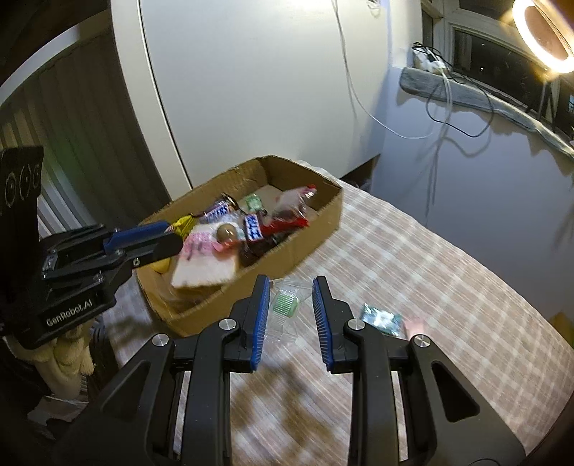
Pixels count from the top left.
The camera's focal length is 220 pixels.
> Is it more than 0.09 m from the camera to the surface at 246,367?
no
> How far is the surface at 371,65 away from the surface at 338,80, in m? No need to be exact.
0.15
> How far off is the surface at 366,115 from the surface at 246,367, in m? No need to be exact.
0.65
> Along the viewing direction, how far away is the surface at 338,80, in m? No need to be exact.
0.41
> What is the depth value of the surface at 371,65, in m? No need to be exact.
0.44
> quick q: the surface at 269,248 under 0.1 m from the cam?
no
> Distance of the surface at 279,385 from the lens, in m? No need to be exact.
0.17
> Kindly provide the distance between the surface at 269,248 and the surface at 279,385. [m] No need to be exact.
0.15
